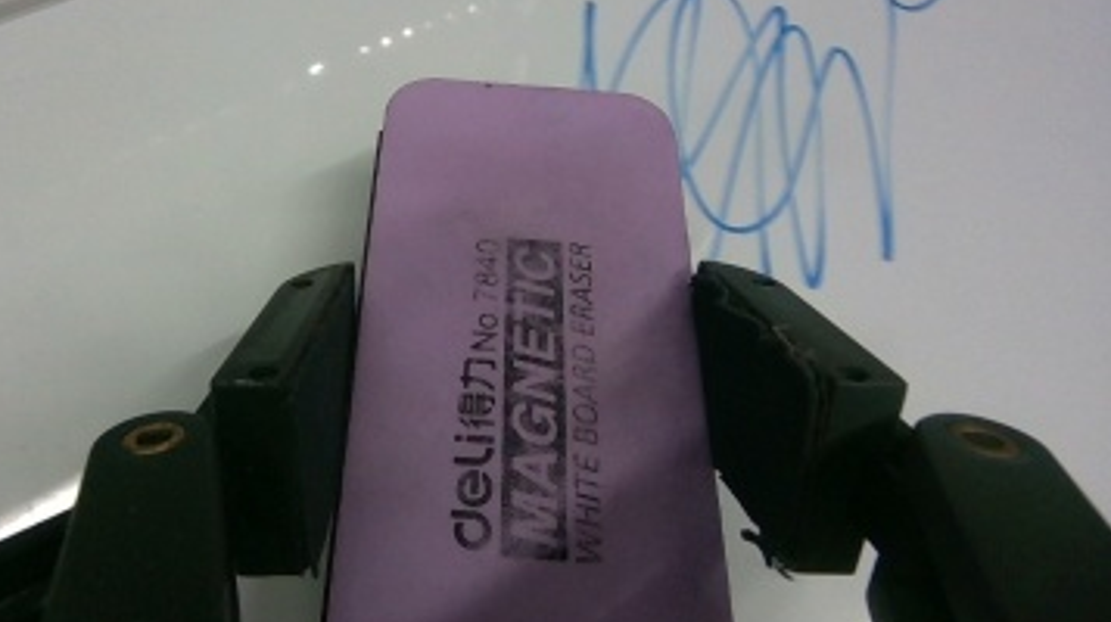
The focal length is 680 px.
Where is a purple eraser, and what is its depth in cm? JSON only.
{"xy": [527, 552], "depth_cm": 7.6}
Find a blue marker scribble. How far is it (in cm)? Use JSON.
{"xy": [779, 82], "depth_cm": 16.2}
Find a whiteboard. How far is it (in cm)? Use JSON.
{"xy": [79, 175], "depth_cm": 13.8}
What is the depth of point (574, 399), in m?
0.084
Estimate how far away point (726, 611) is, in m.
0.074
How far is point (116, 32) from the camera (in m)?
0.155
